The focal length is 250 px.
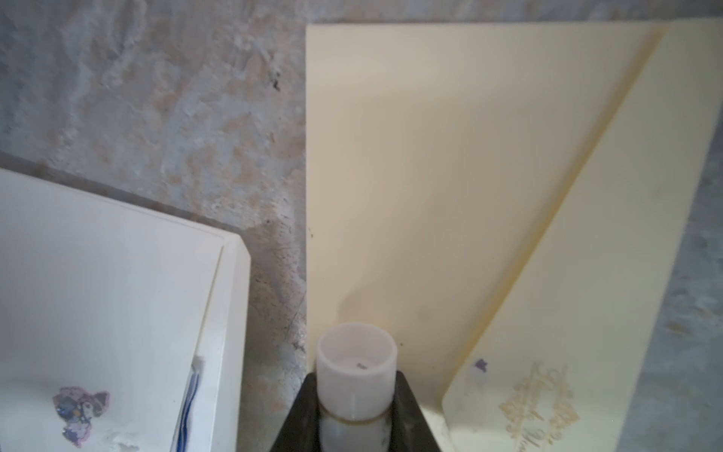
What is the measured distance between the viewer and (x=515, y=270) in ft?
0.274

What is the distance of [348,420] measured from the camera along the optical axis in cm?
7.1

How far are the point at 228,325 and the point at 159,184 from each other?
2.20 inches

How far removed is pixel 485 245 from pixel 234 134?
3.59 inches

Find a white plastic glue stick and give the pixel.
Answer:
[356,360]

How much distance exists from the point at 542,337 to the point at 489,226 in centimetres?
4.1

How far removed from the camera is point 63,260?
105 mm

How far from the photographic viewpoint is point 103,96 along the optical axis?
0.291ft

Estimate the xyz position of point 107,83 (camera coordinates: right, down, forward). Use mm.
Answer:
(-83, -52, 88)

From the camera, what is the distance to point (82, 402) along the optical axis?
0.395ft

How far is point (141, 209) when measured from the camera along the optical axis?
96mm

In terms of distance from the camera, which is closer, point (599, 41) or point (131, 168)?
point (599, 41)

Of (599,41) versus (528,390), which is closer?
(599,41)

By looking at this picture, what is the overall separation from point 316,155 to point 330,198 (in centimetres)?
1.4

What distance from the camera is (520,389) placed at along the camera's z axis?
91mm

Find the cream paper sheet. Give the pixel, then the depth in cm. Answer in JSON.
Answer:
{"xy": [450, 176], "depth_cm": 8.0}

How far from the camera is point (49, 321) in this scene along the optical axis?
11.3cm

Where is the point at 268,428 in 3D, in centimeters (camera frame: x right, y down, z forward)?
(-3.5, 7.5, 11.0)
